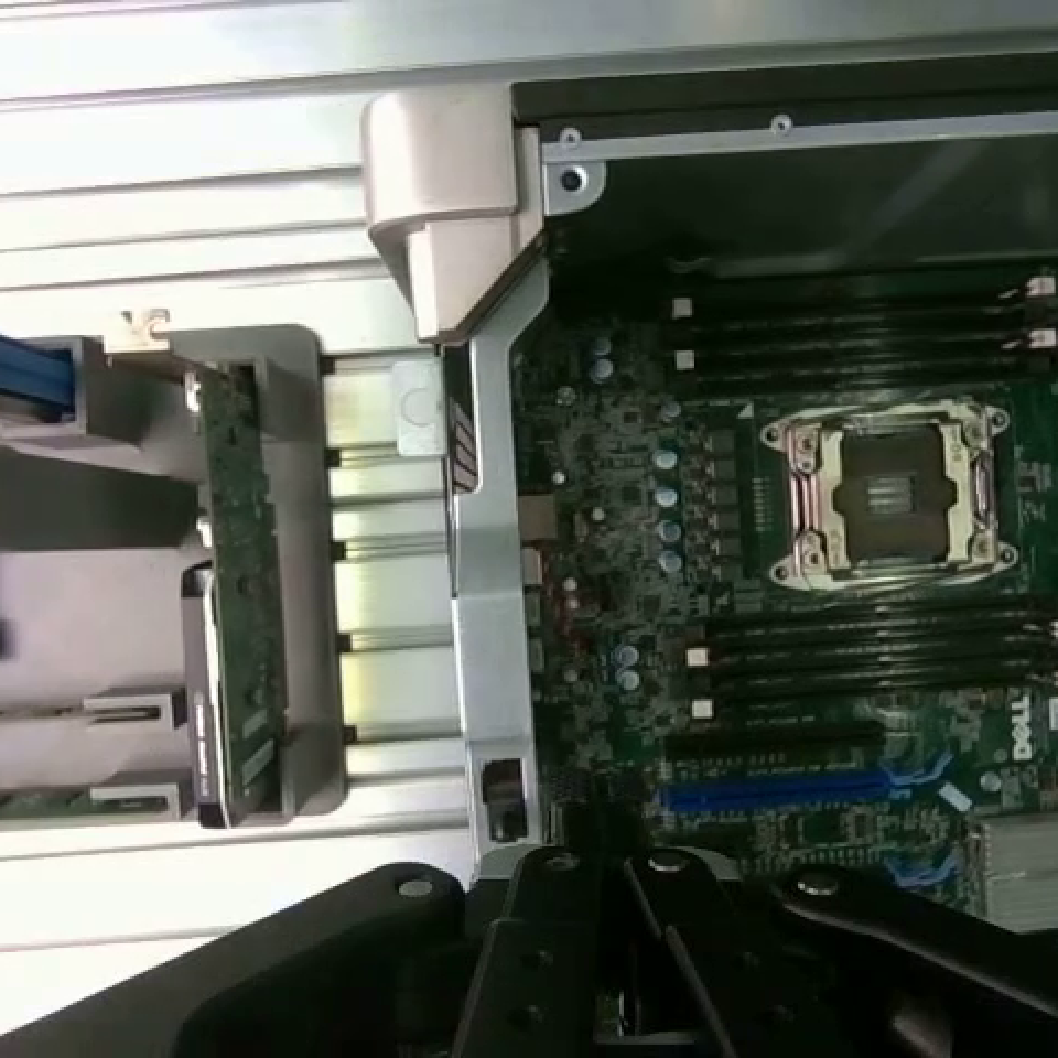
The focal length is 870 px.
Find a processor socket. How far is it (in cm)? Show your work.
Pixel: (893, 508)
Edge pixels: (787, 503), (992, 489)
Span in the image = sqrt((992 - 787)^2 + (503 - 489)^2) = 205 px
Real span: about 8.4 cm
Depth = focal length * real span / span in the image = 870 * 8.4 / 205 = 35.6 cm
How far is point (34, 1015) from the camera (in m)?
0.374
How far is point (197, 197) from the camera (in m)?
0.370
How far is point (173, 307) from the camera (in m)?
0.370
